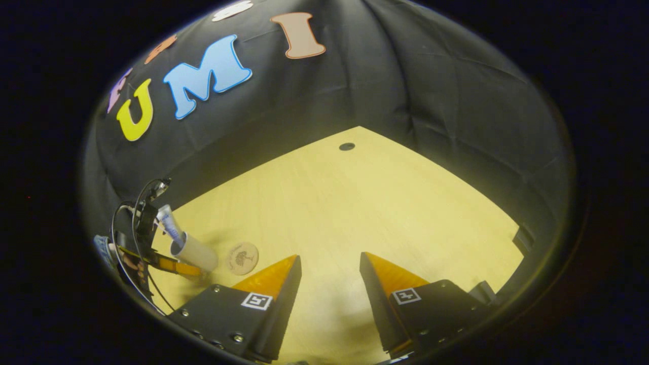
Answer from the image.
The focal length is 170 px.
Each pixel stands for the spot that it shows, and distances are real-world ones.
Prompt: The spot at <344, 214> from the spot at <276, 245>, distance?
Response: 0.165m

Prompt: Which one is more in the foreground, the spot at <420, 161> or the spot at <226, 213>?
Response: the spot at <420, 161>

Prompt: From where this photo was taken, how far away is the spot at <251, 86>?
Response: 0.433m

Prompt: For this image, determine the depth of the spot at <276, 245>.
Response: 0.315m

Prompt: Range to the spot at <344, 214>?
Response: 0.336m

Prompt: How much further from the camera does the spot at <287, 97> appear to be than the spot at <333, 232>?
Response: 0.207m

